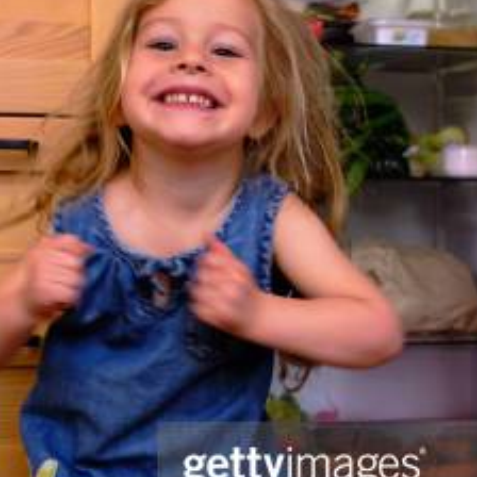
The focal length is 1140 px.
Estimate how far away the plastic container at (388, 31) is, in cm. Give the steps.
Edge pixels: (354, 31), (430, 33)
Physical size ~ 10.9 cm
Apparent size = sqrt((430 - 354)**2 + (33 - 31)**2) = 76 px
Distance = focal length * physical size / apparent size = 1140 * 10.9 / 76 = 163.5 cm
